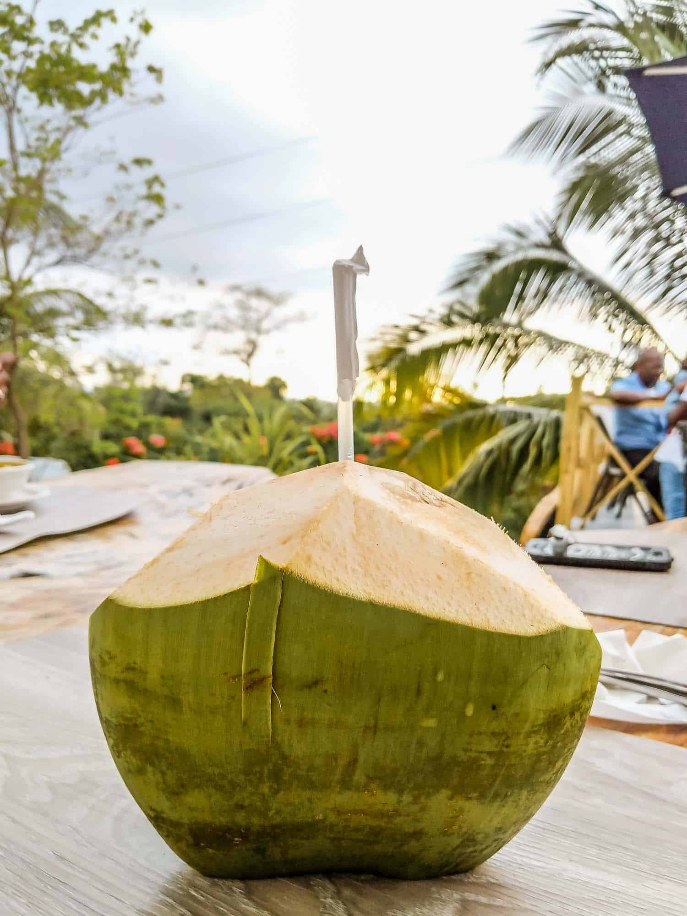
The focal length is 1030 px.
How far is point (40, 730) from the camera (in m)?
0.45
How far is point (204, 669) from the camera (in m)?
0.34
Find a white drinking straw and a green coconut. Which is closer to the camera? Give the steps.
White drinking straw: at (346, 345), depth ≈ 39.0 cm
Green coconut: at (342, 682), depth ≈ 34.2 cm
Depths: 34.2 < 39.0
Closer: green coconut
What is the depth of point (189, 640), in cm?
34.5
